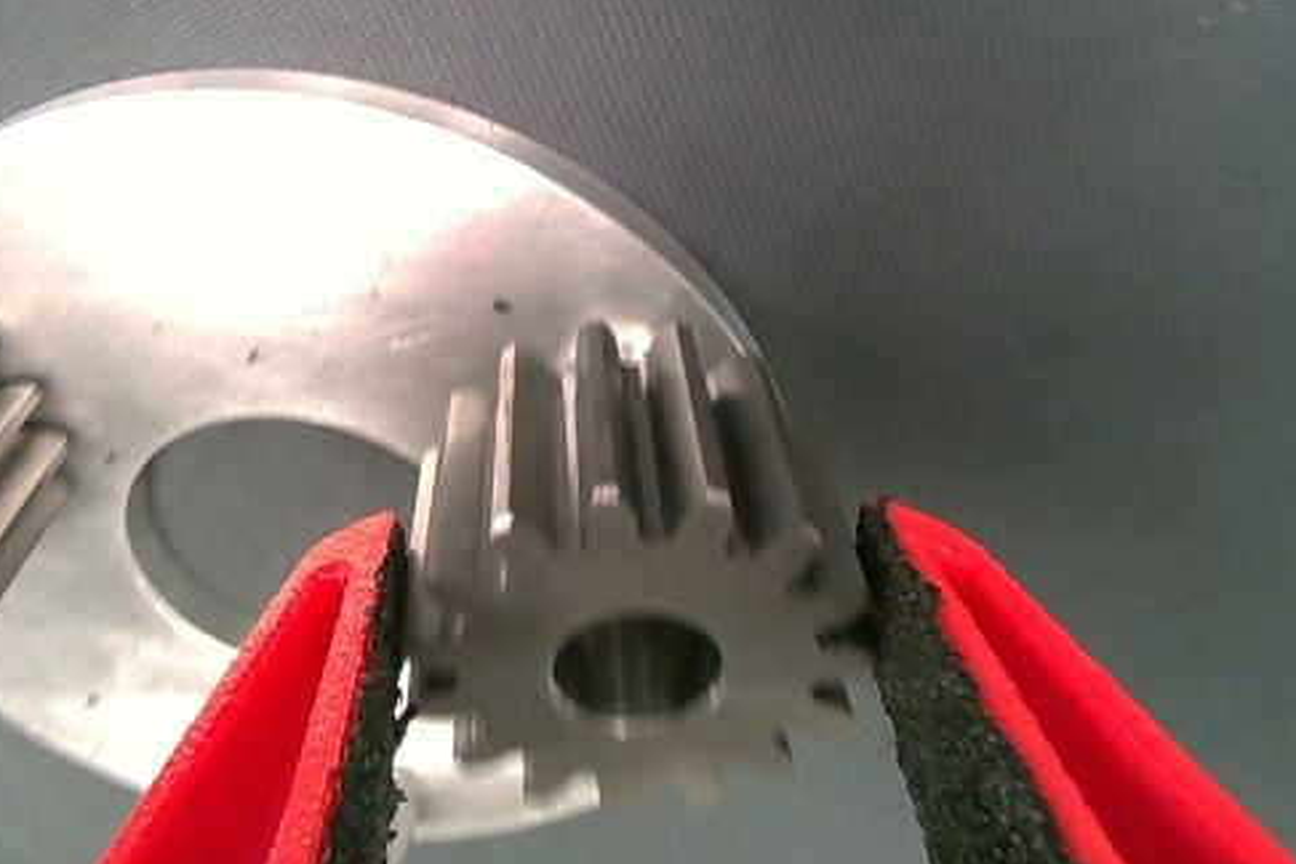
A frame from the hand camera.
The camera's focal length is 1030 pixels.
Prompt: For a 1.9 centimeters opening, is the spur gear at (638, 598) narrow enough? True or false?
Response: False.

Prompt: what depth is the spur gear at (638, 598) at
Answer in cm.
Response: 8.3 centimeters.

